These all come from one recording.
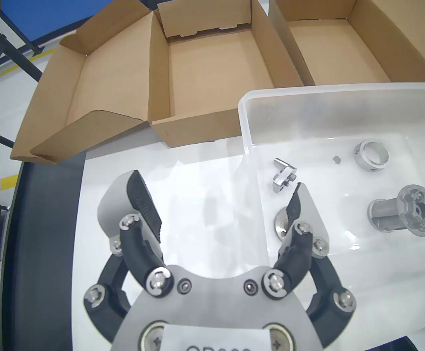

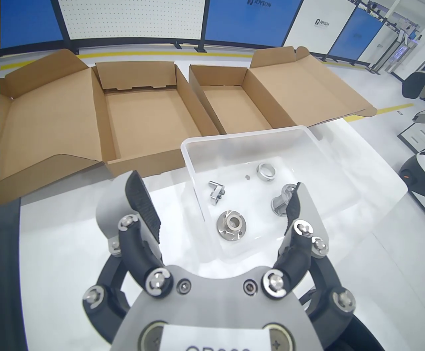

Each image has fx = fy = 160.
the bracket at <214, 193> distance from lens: 31.8 centimetres
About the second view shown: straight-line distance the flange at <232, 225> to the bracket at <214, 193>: 6.9 centimetres
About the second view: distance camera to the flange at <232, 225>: 29.8 centimetres
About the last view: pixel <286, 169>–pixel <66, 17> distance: 216.8 centimetres
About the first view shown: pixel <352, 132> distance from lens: 24.1 centimetres
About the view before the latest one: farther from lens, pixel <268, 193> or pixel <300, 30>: Pixel <300, 30>
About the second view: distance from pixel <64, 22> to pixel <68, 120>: 188.7 centimetres
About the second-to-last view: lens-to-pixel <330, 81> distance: 28.5 centimetres
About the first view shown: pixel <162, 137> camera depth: 24.8 centimetres
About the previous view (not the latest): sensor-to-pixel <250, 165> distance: 15.8 centimetres
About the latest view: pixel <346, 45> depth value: 244.5 centimetres
